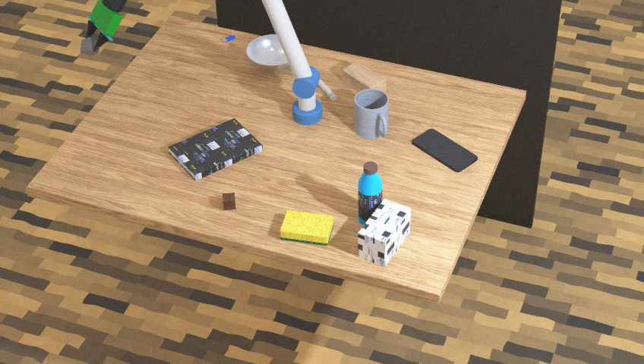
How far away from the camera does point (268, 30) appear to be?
364.9 centimetres

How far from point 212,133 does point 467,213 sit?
0.651 meters

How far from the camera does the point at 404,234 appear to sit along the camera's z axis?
104.78 inches

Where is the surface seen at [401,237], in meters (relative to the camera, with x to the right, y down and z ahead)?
(0.172, 0.121, 2.650)

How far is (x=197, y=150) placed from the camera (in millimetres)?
2891

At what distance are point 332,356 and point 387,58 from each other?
87.7 centimetres

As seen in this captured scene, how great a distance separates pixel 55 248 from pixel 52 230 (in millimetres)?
85

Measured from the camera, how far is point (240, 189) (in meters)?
2.811

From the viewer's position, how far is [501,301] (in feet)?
11.628

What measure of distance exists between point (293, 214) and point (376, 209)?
0.627 ft

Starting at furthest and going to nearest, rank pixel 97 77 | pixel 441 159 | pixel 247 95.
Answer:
pixel 97 77 > pixel 247 95 > pixel 441 159

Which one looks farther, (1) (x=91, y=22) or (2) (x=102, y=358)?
(2) (x=102, y=358)

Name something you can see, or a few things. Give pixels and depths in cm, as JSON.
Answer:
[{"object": "sponge", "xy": [307, 227], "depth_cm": 266.9}, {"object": "phone", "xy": [444, 150], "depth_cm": 288.7}]

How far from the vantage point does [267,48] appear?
10.504 feet

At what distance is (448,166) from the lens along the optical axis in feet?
9.345

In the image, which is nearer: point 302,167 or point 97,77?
point 302,167

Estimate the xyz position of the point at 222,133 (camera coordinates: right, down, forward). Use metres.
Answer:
(-0.238, -0.116, 2.936)

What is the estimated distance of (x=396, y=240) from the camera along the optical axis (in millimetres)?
2623
